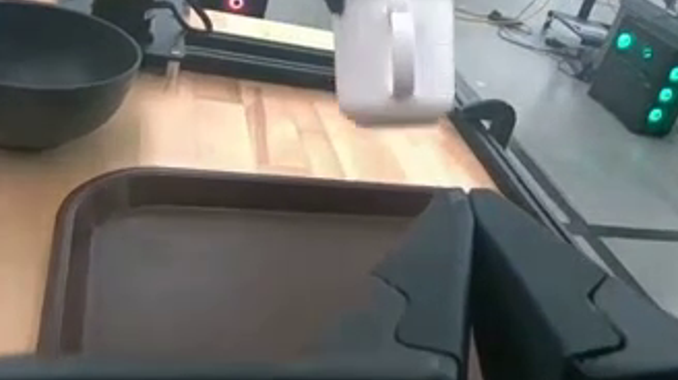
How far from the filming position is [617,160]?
3.453 m

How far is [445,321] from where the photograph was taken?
0.218ft

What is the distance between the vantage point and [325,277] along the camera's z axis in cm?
48.3

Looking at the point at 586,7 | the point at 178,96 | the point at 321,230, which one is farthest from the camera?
the point at 586,7

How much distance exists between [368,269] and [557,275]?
1.421 feet

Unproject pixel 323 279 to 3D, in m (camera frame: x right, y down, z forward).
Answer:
(-0.009, 0.062, 0.480)

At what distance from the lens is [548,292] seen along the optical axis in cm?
7.1

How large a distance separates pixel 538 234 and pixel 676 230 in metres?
3.221

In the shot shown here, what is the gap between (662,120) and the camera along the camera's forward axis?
3766mm

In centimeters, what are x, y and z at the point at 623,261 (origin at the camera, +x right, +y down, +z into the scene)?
(113.3, 28.6, 260.5)

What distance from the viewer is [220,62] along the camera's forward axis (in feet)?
2.341

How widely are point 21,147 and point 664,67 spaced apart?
3.799 metres

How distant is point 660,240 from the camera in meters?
2.825

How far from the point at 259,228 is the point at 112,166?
125 mm

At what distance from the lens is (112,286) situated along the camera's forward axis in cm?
42.5

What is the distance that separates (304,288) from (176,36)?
1.166ft

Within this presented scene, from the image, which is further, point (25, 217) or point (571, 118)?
point (571, 118)

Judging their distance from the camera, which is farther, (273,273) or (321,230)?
(321,230)

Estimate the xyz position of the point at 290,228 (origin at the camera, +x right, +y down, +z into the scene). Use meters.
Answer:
(-0.035, 0.028, 0.522)

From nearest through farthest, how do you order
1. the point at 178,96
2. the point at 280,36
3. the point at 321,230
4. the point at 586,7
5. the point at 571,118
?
1. the point at 321,230
2. the point at 178,96
3. the point at 280,36
4. the point at 571,118
5. the point at 586,7

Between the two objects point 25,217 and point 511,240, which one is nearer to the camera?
point 511,240

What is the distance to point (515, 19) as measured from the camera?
4.918m

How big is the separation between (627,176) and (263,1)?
6.582ft
